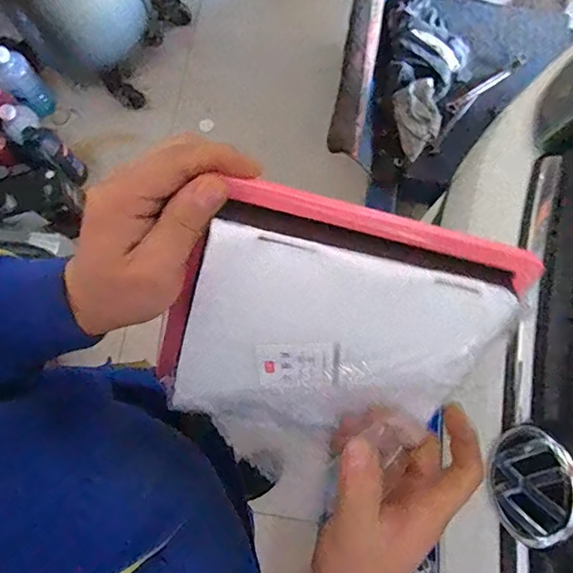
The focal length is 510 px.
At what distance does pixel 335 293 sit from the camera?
281 millimetres

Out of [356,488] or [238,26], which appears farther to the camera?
[238,26]

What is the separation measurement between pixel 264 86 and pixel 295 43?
0.194 m

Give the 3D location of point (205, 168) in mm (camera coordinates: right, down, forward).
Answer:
(-41, -59, 257)

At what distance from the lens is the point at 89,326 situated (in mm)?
293

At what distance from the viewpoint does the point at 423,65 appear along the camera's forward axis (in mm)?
1244

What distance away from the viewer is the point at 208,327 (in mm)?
295

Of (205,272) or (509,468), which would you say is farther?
(509,468)

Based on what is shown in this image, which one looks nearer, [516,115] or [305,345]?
[305,345]

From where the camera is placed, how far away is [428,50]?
1.245 meters

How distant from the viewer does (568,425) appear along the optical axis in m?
0.527

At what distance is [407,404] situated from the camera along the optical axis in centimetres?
33.3

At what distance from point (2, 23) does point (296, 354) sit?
5.346ft

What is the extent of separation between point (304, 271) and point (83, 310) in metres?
0.128

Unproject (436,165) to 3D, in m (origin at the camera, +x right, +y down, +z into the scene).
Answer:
(0.388, -0.312, 1.320)

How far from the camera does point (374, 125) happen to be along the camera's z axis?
133.0cm

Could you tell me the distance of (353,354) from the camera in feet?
1.008

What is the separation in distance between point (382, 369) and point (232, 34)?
71.17 inches

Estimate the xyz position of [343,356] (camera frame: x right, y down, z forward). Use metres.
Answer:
(0.034, 0.042, 0.309)

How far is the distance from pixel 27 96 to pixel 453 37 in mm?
1195

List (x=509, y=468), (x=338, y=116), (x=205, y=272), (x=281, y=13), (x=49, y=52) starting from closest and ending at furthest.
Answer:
(x=205, y=272) → (x=509, y=468) → (x=338, y=116) → (x=49, y=52) → (x=281, y=13)

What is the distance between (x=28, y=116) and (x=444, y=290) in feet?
4.662

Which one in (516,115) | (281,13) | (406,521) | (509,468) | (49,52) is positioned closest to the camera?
(406,521)
